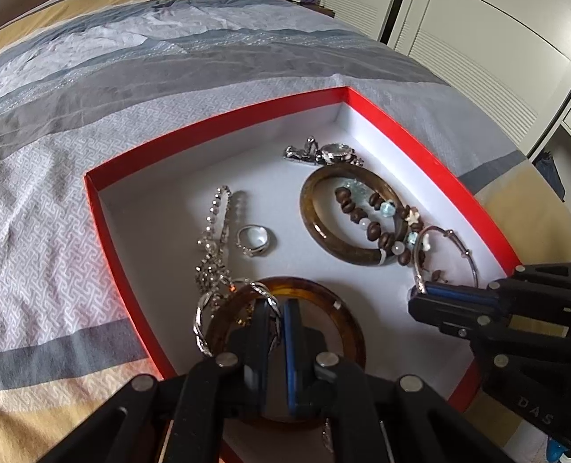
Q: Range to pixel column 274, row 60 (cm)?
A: 29.4 cm
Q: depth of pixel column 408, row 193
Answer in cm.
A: 19.8 cm
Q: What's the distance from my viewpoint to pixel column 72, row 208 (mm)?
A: 139 mm
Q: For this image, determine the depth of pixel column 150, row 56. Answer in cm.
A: 28.3 cm
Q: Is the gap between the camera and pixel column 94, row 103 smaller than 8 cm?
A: No
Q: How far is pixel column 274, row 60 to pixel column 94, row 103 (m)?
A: 0.218 m
